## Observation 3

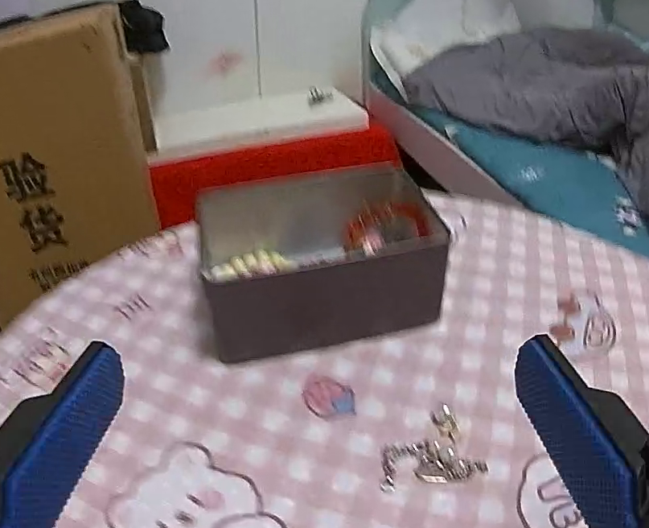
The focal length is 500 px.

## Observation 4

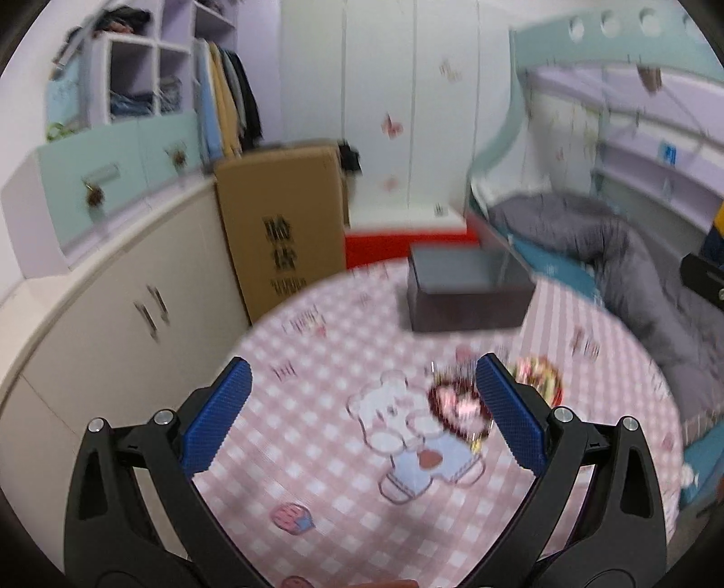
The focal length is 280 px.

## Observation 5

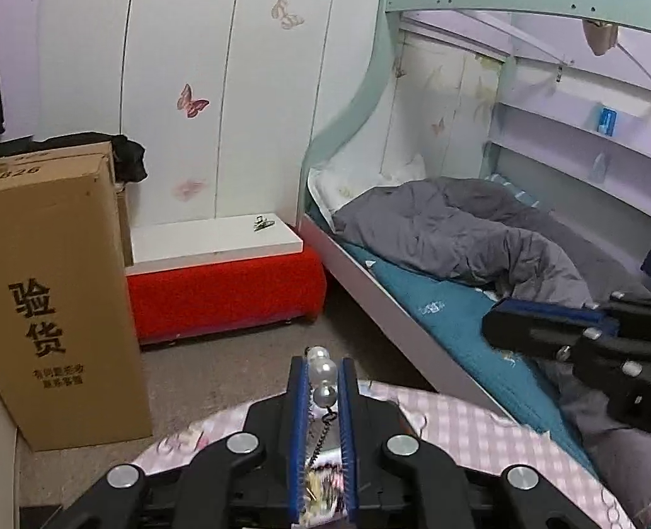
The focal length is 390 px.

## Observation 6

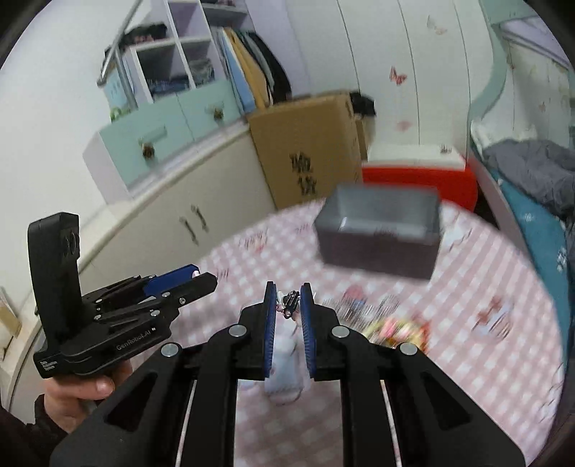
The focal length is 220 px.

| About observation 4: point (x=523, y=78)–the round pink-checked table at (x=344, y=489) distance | 200.3 cm |
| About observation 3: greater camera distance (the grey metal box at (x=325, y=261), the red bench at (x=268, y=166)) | The red bench |
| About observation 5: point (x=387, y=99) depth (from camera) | 168.1 cm |
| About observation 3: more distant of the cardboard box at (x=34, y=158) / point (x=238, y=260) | The cardboard box at (x=34, y=158) |
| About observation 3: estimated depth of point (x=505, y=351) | 29.4 cm |
